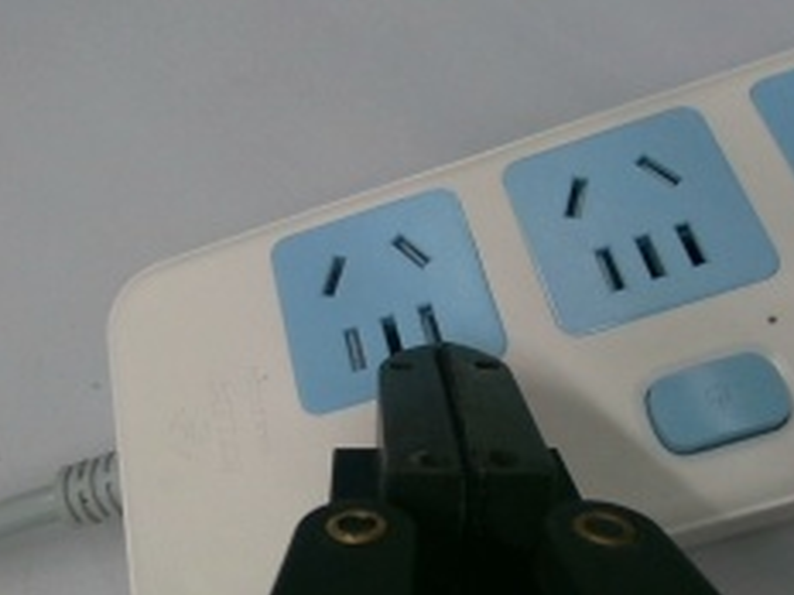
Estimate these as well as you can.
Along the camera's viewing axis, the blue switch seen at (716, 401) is 10 centimetres out.
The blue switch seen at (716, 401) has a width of 1 centimetre.
